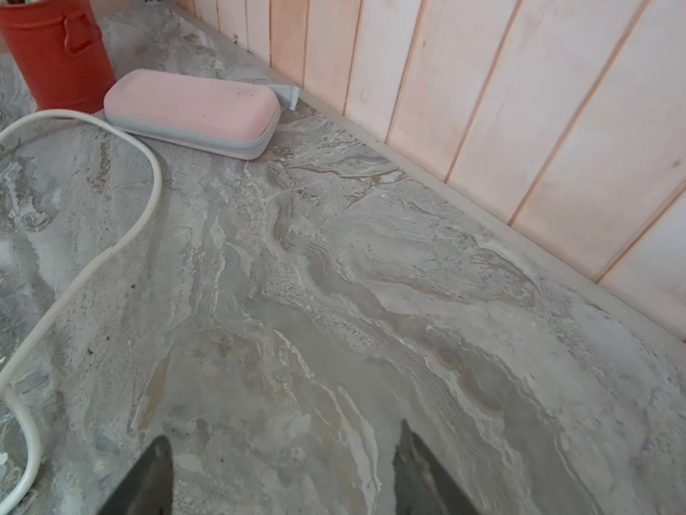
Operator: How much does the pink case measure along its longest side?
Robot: about 174 mm
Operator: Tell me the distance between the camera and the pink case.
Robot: about 381 mm
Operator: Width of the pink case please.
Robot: about 69 mm
